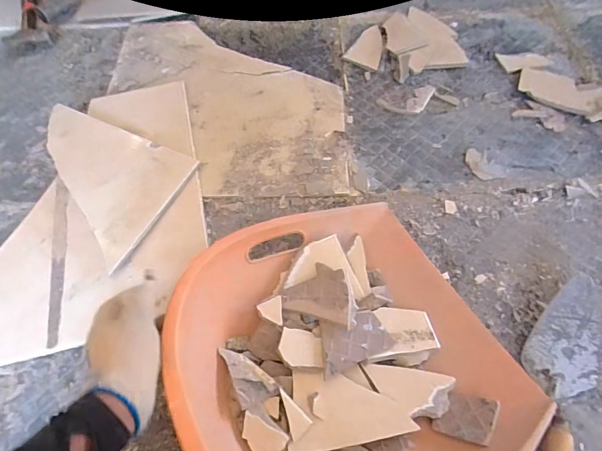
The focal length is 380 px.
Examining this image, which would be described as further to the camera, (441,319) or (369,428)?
(441,319)

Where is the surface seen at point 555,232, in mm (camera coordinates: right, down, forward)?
(413, 11, 620)

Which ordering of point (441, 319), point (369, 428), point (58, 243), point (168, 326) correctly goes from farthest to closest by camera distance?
point (58, 243) > point (441, 319) > point (369, 428) > point (168, 326)

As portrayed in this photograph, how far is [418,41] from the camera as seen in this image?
80.8 centimetres

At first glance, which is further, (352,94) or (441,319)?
(352,94)

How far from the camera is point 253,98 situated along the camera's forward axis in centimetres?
78.6

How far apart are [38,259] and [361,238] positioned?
1.714 ft

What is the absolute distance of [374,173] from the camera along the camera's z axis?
69.3 centimetres

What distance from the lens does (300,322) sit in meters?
0.525

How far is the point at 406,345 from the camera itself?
1.707ft

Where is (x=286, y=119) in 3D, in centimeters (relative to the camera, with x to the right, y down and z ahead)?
(-2.9, -21.0, 75.4)

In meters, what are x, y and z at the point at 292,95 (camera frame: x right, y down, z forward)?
(-0.017, -0.266, 0.782)

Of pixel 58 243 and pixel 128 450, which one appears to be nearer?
pixel 128 450

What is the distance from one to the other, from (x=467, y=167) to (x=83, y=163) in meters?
0.675

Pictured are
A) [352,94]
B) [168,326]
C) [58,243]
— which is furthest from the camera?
[352,94]

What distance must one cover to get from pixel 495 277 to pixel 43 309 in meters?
0.696

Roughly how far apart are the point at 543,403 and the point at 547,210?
316 millimetres

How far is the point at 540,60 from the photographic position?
2.569 ft

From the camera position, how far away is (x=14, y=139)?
777mm

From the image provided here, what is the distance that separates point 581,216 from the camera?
0.635 meters

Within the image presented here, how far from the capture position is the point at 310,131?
28.93 inches

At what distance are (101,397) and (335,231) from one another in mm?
375

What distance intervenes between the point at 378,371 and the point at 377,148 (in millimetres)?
401
